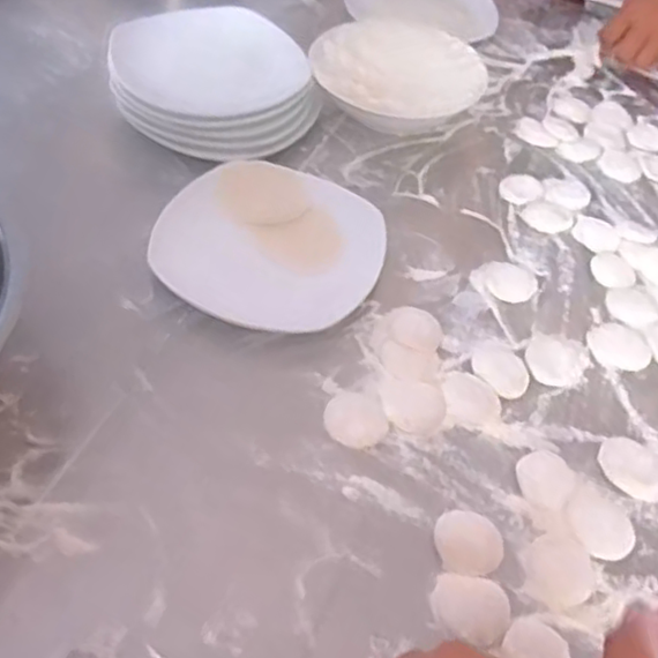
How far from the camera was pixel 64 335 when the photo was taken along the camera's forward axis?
1.774ft

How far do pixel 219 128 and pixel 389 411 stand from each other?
0.317 metres

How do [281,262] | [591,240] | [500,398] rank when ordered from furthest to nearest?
[591,240], [281,262], [500,398]

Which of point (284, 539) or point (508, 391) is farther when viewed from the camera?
point (508, 391)

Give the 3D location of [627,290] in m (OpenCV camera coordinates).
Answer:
(0.246, -0.033, 0.634)

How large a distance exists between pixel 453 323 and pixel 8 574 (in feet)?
1.164

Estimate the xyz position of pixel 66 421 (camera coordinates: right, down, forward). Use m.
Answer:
(-0.178, 0.063, 0.501)

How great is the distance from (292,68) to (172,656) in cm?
50.4

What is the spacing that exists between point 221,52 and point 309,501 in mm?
427

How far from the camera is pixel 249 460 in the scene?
0.492m

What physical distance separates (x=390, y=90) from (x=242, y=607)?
19.90 inches

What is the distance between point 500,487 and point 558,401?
0.089 m

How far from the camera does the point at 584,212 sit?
26.98 inches

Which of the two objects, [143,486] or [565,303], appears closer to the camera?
[143,486]

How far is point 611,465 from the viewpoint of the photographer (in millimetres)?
527

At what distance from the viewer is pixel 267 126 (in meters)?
0.685

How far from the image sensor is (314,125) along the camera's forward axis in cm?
72.8

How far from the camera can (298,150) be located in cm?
70.7

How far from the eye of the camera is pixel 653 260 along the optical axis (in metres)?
0.652

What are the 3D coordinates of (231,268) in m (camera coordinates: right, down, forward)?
(-0.078, -0.049, 0.591)

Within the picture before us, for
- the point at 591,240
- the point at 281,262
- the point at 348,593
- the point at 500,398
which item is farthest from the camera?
the point at 591,240

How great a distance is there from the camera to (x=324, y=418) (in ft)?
1.702

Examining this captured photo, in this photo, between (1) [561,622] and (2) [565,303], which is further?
(2) [565,303]
